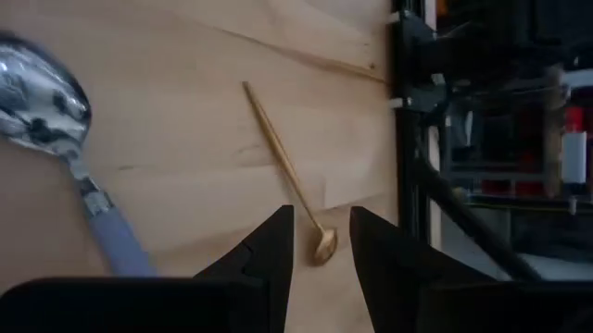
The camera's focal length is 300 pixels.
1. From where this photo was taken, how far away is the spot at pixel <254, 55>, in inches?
8.7
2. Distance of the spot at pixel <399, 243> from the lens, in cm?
7.4
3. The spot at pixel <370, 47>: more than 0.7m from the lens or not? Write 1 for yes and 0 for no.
0
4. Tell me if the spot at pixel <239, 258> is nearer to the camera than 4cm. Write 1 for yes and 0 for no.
0
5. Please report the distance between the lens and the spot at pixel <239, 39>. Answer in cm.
21.2
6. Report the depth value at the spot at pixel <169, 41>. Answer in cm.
17.4
